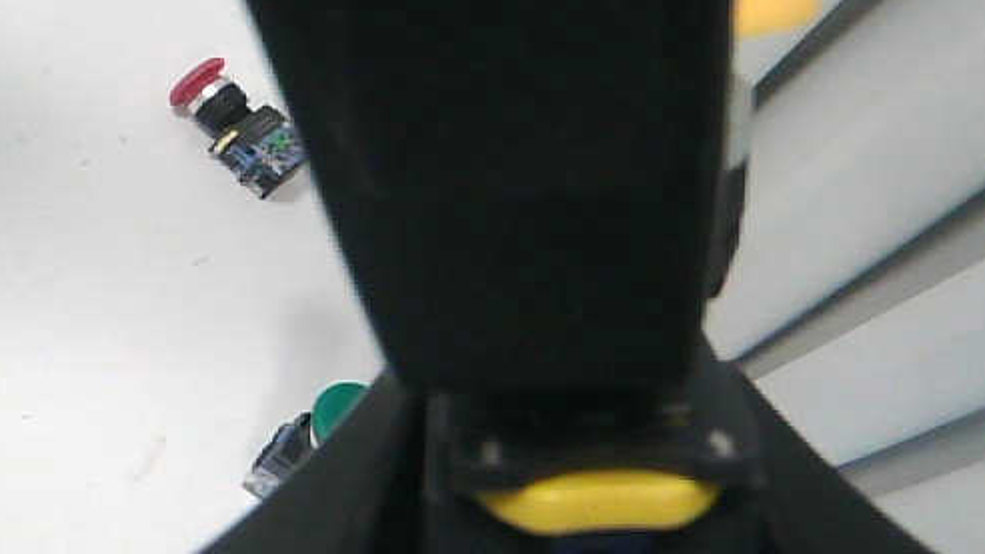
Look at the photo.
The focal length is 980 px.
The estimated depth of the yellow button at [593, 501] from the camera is 3 inches.
